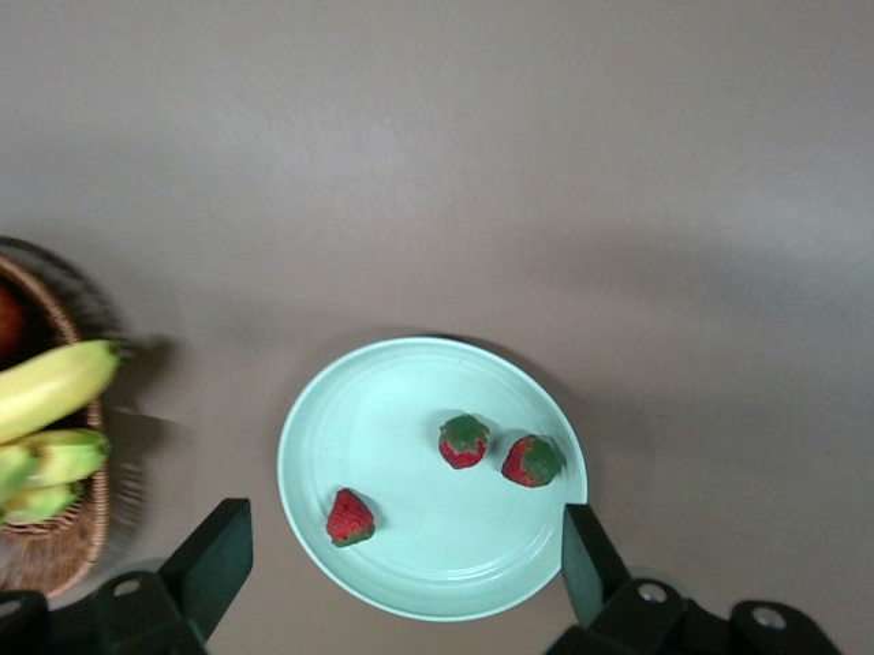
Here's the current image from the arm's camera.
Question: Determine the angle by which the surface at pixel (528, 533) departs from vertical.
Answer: about 68 degrees

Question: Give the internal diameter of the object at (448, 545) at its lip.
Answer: about 19cm

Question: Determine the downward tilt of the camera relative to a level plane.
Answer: about 75 degrees

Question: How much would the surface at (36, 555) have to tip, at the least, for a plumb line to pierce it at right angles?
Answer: about 31 degrees

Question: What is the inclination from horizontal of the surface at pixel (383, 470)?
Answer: about 1 degree

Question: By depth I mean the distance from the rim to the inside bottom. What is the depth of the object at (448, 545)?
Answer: about 2cm

